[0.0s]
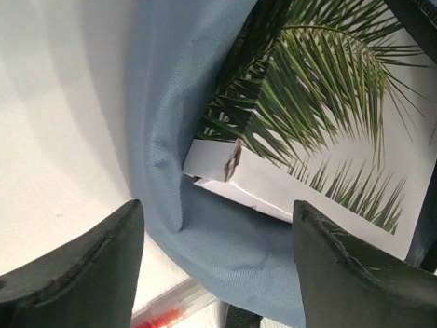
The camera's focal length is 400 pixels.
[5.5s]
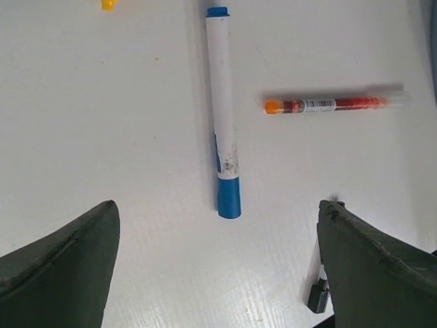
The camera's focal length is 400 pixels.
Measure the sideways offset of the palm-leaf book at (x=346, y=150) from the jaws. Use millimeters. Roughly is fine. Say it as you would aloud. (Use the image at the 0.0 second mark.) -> Seventy-two millimetres to the right
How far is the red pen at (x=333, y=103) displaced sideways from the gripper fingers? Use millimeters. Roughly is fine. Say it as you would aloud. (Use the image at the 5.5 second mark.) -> Eighty-seven millimetres to the right
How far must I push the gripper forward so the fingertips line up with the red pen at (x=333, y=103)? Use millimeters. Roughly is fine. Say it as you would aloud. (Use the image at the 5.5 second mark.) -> One hundred forty-eight millimetres
